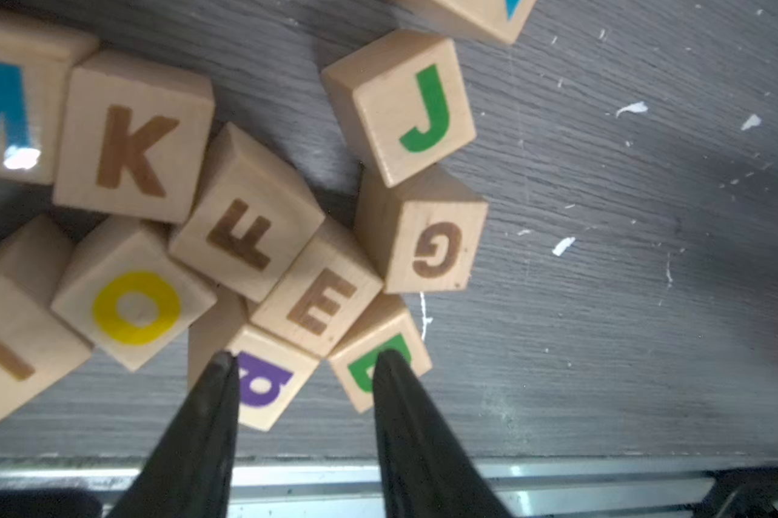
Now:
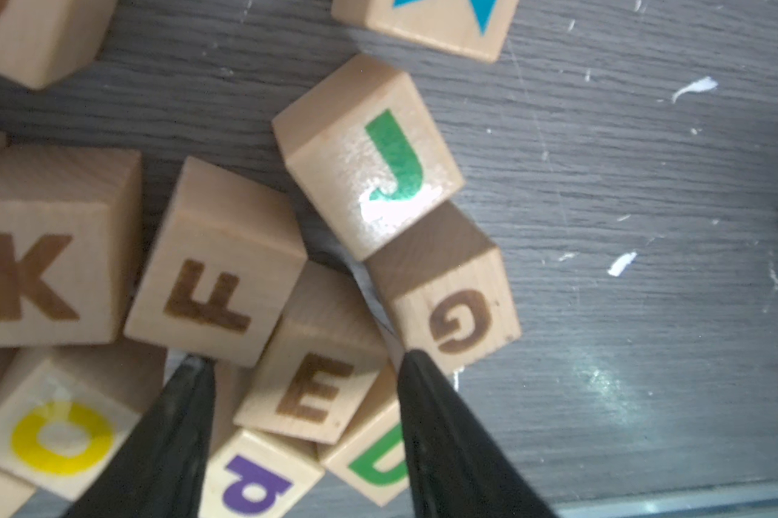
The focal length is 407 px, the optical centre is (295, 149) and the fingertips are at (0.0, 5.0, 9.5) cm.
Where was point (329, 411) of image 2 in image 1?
[328, 326]
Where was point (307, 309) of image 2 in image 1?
[329, 234]
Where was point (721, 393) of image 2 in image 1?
[620, 371]
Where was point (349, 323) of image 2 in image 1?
[357, 253]
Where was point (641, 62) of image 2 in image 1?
[598, 80]
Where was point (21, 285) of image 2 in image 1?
[126, 157]
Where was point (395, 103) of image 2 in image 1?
[440, 61]
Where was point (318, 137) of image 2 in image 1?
[379, 77]
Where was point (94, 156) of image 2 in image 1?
[178, 70]
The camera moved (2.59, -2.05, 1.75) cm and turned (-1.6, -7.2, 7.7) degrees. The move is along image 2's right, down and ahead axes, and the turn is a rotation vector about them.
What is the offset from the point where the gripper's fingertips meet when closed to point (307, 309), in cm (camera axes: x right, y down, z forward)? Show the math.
Match in image 1: (329, 234)
Lens distortion: small
With the camera's turn undone = (329, 234) rotated by (1.6, 7.2, -7.7) degrees = (391, 215)
Shift in y = 215 − 309 = -94 px
Pixels from centre = 215 − 149 = 66 px
Depth = (focal length × move down − pixels from centre × move ahead) / shift = (407 × (-2.05) − 66 × 1.75) / (-94) = (-834.35 − 115.5) / (-94) = -949.85 / (-94) = 10.1 cm
Right of the camera ≈ 0.3 cm
Down from the camera ≈ 3.7 cm
From the fingertips = (right, down, depth) − fingertips = (0.3, 3.7, 10.1) − (0.0, 5.0, 9.5) = (0.3, -1.3, 0.6) cm
Between the fingers? maybe
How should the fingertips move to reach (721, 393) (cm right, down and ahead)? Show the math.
Match in image 1: (620, 371)
Lens distortion: small
With the camera's turn undone = (620, 371) rotated by (1.6, 7.2, -7.7) degrees = (739, 329)
Shift in y = 329 − 393 = -64 px
Pixels from centre = 329 − 149 = 180 px
Depth = (focal length × move down − pixels from centre × move ahead) / shift = (407 × (-2.05) − 180 × 1.75) / (-64) = (-834.35 − 315) / (-64) = -1149.35 / (-64) = 18.0 cm
Right of the camera ≈ 18.9 cm
Down from the camera ≈ 10.2 cm
From the fingertips = (right, down, depth) − fingertips = (18.9, 10.2, 18.0) − (0.0, 5.0, 9.5) = (18.9, 5.2, 8.5) cm
Between the fingers? no
